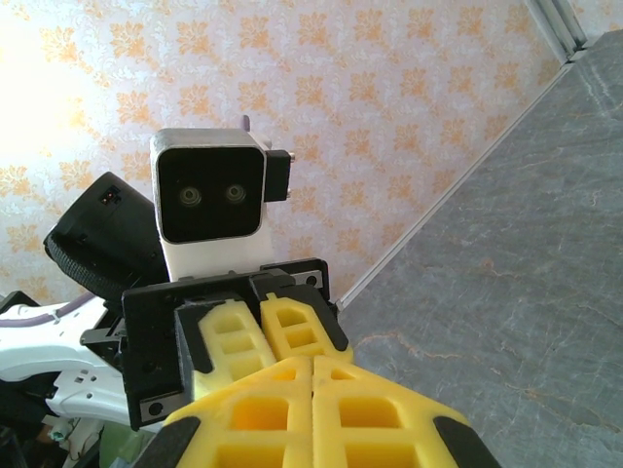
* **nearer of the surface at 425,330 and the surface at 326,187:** the surface at 425,330
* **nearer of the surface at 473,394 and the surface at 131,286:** the surface at 131,286
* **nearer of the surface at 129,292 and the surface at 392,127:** the surface at 129,292
